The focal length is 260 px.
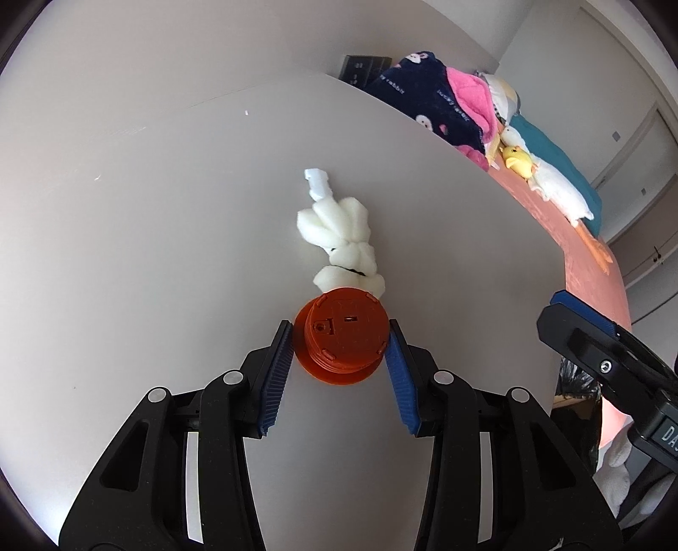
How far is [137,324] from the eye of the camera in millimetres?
114

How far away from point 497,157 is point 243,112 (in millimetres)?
1332

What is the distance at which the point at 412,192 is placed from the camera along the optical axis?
0.235 meters

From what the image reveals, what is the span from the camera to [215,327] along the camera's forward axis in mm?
130

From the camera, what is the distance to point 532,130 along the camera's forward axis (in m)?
1.237

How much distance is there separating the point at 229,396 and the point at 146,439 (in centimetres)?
3.0

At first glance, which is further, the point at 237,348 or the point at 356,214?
the point at 356,214

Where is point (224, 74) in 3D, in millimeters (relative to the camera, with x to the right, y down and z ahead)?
(-138, -235, 226)

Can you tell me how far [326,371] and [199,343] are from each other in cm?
7.1

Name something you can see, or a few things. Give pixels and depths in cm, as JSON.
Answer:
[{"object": "grey table", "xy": [148, 254], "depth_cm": 13.6}, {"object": "orange round cap", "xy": [342, 339], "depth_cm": 10.0}]

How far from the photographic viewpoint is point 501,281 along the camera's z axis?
213 mm

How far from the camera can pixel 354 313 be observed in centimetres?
10.6

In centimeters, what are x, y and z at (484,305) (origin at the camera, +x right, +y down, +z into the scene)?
(12.0, 3.0, 19.1)

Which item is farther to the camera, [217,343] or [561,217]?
[561,217]

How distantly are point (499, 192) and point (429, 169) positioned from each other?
0.415 ft

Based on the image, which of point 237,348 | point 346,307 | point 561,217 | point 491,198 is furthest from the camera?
point 561,217

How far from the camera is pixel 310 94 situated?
0.972ft

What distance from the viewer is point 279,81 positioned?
11.84 inches
